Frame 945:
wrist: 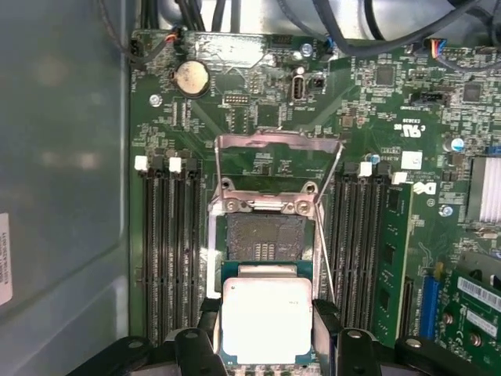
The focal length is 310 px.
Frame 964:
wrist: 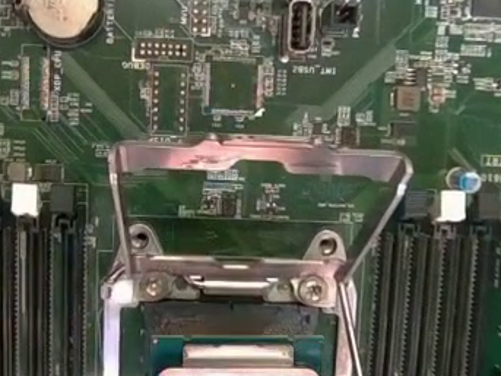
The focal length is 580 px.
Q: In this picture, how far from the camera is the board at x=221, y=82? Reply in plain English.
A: The distance between the lens and the board at x=221, y=82 is 17.0 centimetres.
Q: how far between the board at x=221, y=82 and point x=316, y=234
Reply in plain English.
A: The straight-line distance between the board at x=221, y=82 and point x=316, y=234 is 5.3 centimetres.
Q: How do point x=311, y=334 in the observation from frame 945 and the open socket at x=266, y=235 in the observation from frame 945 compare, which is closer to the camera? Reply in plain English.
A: In the comparison between point x=311, y=334 in the observation from frame 945 and the open socket at x=266, y=235 in the observation from frame 945, the closer to the camera is point x=311, y=334 in the observation from frame 945.
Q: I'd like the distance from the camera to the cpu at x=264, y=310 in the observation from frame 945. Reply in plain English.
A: The photo places the cpu at x=264, y=310 in the observation from frame 945 at a depth of 14.1 centimetres.
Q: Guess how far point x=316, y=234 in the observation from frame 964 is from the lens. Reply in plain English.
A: The distance between the lens and point x=316, y=234 in the observation from frame 964 is 17.6 centimetres.
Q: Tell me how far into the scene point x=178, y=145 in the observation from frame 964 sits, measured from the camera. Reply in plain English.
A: The camera's distance to point x=178, y=145 in the observation from frame 964 comes out to 11.4 centimetres.
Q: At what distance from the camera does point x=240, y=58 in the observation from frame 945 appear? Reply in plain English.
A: Measured from the camera, point x=240, y=58 in the observation from frame 945 is 19.7 centimetres away.
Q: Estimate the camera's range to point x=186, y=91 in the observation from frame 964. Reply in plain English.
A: Measured from the camera, point x=186, y=91 in the observation from frame 964 is 16.9 centimetres away.
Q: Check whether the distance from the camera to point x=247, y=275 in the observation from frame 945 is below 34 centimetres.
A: Yes.
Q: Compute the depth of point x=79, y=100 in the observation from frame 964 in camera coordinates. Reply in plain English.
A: The camera is separated from point x=79, y=100 in the observation from frame 964 by 16.6 centimetres.
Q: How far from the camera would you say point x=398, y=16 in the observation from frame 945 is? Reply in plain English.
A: Along the camera's viewing axis, point x=398, y=16 in the observation from frame 945 is 20.9 centimetres out.
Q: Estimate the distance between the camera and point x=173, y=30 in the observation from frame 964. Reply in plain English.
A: The distance from the camera to point x=173, y=30 in the observation from frame 964 is 16.8 centimetres.
